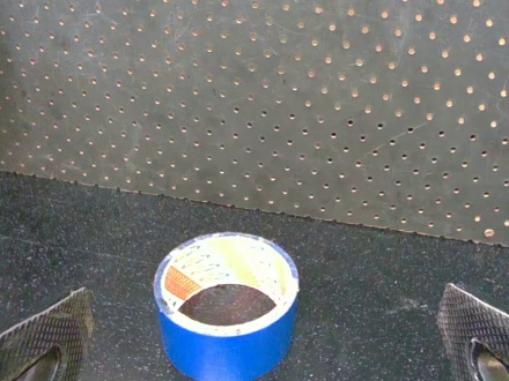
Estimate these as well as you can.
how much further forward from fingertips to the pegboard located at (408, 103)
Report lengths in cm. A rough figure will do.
23 cm.
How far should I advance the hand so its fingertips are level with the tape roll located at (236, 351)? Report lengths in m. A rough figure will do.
0.07 m.
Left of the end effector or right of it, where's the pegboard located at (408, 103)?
Right.
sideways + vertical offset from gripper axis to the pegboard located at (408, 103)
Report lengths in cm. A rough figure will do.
Right: 11 cm / down: 2 cm.
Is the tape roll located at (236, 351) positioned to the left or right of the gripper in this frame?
Left.
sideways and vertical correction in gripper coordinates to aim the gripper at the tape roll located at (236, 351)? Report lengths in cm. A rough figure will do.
Left: 2 cm / down: 12 cm.
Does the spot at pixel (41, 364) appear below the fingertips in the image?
Yes.
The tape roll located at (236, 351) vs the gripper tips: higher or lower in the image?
Lower.
